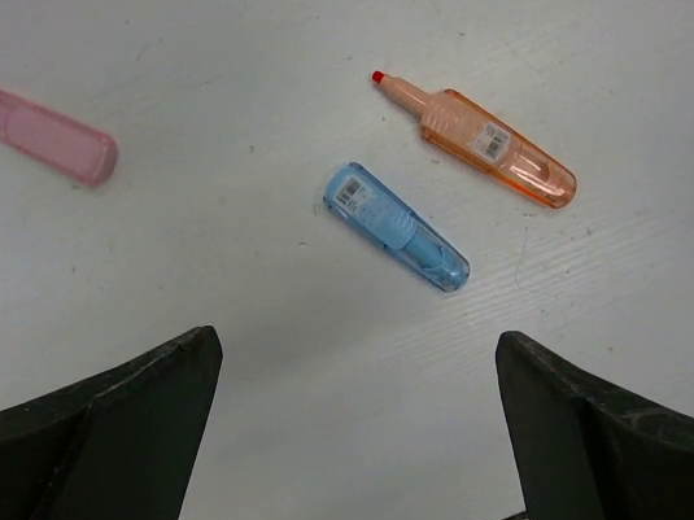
Compared with the jaws, the orange marker @ (488, 143) is off to the right.
Weighing the pink marker @ (40, 129) against the blue marker @ (397, 224), the one closer to the hand is the blue marker.
The axial distance from the jaws to the orange marker @ (488, 143) is 5 inches.
